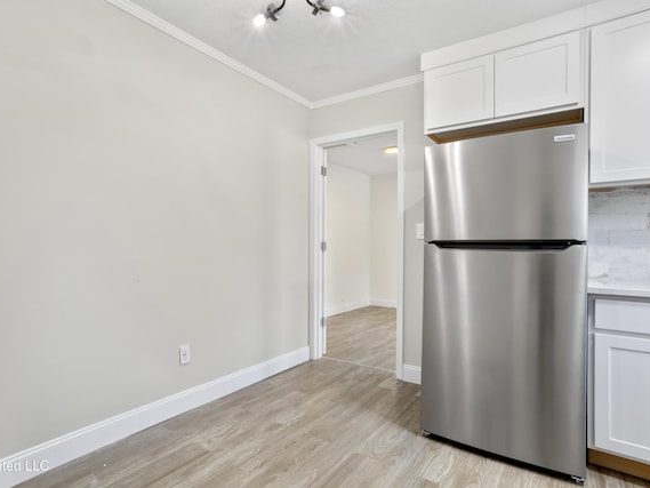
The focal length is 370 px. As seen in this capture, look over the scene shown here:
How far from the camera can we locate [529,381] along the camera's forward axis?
6.01 feet

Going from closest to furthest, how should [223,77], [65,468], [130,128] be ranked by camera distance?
[65,468] → [130,128] → [223,77]

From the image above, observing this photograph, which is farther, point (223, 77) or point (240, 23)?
point (223, 77)

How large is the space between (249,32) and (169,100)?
26.4 inches

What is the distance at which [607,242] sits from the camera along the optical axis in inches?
87.8

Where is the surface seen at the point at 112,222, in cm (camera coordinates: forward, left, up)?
(201, 118, 12)

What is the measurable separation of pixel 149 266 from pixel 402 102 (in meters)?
2.30

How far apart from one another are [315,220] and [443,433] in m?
2.08

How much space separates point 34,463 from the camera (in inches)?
66.9

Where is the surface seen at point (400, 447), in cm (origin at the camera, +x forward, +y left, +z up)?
(204, -41, -112)

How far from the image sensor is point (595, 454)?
1878mm

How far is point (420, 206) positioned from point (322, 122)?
1.28 metres

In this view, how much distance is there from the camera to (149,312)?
219cm

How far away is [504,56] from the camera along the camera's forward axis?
7.42ft

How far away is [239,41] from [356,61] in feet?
2.79

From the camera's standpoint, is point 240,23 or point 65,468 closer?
point 65,468

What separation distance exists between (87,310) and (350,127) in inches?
97.7

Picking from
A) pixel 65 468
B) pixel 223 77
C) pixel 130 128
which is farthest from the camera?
pixel 223 77

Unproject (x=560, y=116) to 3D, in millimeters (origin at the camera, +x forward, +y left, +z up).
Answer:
(2185, -1368, 745)

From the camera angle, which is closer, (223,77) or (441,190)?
(441,190)

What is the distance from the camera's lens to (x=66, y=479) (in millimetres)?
1689

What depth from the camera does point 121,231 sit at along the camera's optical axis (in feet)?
6.73

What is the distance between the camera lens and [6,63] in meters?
1.63
